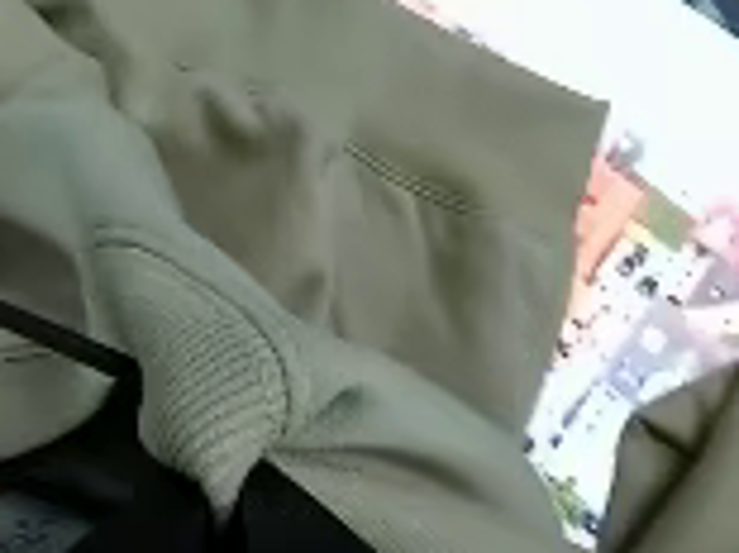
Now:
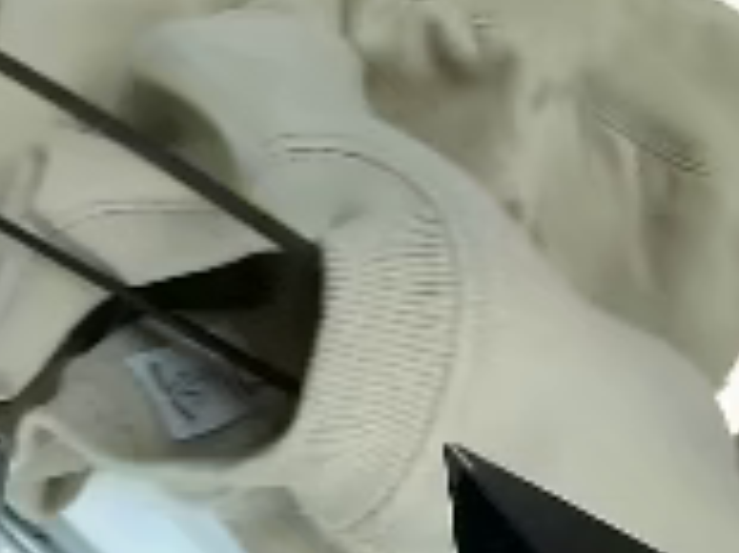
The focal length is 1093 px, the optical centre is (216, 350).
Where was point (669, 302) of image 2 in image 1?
[471, 342]
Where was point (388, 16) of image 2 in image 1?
[158, 90]
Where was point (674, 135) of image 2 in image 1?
[449, 181]
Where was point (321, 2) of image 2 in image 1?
[89, 83]
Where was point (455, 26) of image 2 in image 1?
[233, 97]
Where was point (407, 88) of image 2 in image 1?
[189, 160]
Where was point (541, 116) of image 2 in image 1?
[327, 180]
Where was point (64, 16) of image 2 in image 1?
out of view
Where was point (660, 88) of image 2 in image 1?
[429, 137]
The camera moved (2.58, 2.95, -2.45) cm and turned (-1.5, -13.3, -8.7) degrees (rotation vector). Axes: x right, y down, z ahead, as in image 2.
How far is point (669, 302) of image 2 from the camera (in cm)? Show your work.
Match in image 1: (471, 342)
Lens distortion: small
Corrected for the turn = (471, 342) rotated by (1.5, 13.3, 8.7) degrees = (759, 374)
Disparity in x = 759 - 669 = 90 px
Pixels from centre = 759 - 216 = 543 px
Depth = (focal length · move right - pixels from centre · move ahead) / disparity = (1093 · 2.58 - 543 · (-2.45)) / 90 = (2819.94 - (-1330.35)) / 90 = 4150.29 / 90 = 46.1 cm
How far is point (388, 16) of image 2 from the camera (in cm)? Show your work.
Match in image 1: (158, 90)
Lens distortion: small
Corrected for the turn = (158, 90) rotated by (1.5, 13.3, 8.7) degrees = (457, 68)
Disparity in x = 457 - 388 = 69 px
Pixels from centre = 457 - 216 = 241 px
Depth = (focal length · move right - pixels from centre · move ahead) / disparity = (1093 · 2.58 - 241 · (-2.45)) / 69 = (2819.94 - (-590.45)) / 69 = 3410.39 / 69 = 49.4 cm
